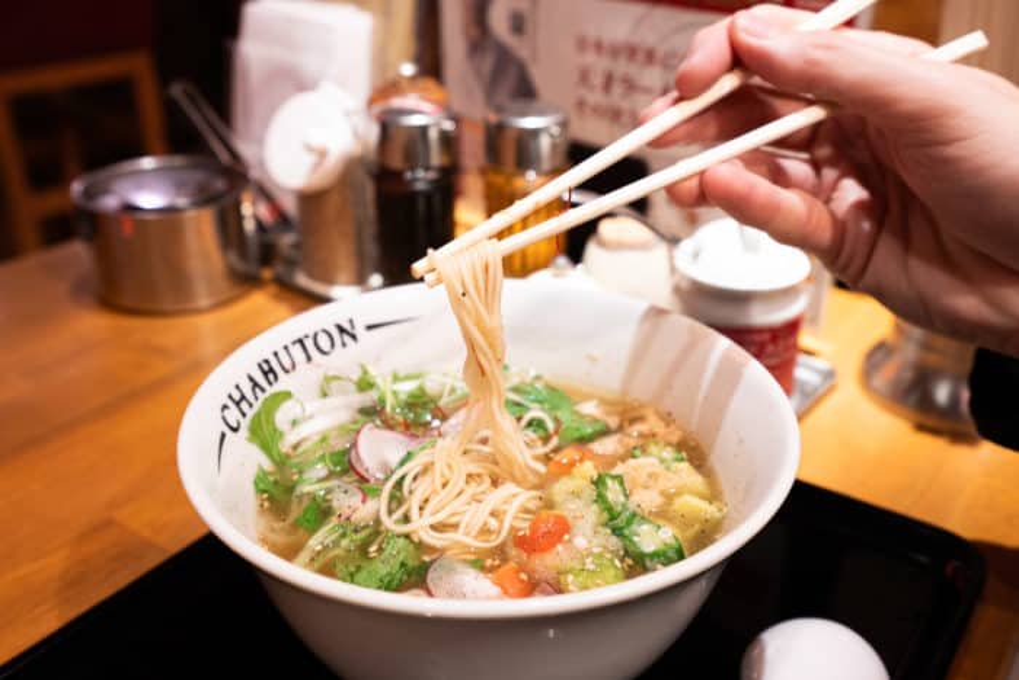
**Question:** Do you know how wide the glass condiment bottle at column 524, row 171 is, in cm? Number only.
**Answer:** 4.2

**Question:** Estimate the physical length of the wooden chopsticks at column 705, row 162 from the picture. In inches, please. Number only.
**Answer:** 9.2

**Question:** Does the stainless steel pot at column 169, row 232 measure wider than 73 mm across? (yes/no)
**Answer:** yes

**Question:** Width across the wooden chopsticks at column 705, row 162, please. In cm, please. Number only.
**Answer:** 0.6

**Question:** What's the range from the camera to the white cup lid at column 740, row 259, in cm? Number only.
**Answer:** 62.5

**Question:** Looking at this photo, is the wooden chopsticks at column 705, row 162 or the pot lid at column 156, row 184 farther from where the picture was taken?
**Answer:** pot lid

